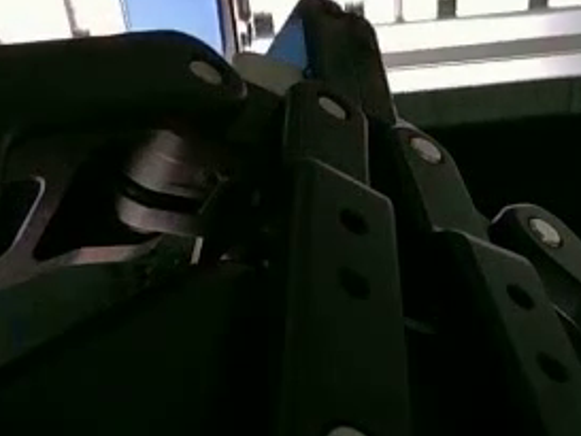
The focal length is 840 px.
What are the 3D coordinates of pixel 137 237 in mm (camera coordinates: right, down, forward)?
(-20, 2, 110)

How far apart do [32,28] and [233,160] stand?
27.4 cm

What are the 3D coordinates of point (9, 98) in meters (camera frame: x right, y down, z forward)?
(-0.031, -0.013, 0.091)

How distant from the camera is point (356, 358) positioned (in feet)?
0.25

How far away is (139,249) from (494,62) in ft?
0.98

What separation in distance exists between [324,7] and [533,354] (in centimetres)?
8.9

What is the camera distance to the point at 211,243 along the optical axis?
0.363ft

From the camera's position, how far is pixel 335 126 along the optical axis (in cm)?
11.7

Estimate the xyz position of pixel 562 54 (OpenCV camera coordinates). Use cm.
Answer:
(12.2, -7.4, 37.4)

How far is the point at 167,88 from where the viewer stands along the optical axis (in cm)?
10.5

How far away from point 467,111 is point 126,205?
1.26 meters

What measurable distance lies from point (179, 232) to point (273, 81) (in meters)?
0.04

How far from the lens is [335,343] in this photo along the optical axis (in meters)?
0.08

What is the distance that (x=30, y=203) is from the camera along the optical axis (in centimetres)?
9.7

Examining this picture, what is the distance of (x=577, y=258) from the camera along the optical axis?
0.390 ft

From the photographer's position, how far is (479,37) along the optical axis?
1.206 ft

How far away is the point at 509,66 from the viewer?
0.38 metres

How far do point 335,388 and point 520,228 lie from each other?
0.179ft
